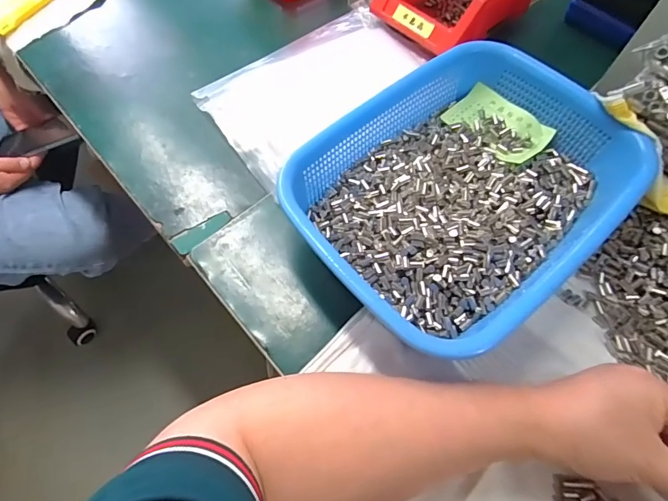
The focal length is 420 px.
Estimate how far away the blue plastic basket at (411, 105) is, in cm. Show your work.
Opposite edges: (357, 298), (574, 81)
True size ≈ 26.9 cm
Size in pixels = sqrt((574 - 357)^2 + (298 - 81)^2) = 307 px
Depth = focal length * true size / size in pixels = 420 * 26.9 / 307 = 36.8 cm
